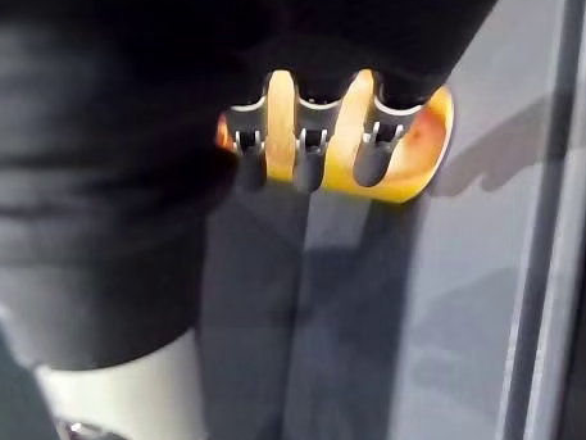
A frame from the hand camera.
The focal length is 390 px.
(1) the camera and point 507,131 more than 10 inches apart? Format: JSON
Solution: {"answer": false}
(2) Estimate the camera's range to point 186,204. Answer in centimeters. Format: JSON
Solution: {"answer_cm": 5.6}
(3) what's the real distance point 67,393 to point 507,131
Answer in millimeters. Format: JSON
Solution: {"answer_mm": 196}
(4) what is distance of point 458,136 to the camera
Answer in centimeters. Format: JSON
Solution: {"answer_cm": 21.7}
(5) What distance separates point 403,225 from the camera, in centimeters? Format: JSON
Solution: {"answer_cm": 24.8}
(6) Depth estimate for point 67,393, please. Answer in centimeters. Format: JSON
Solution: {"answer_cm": 6.0}
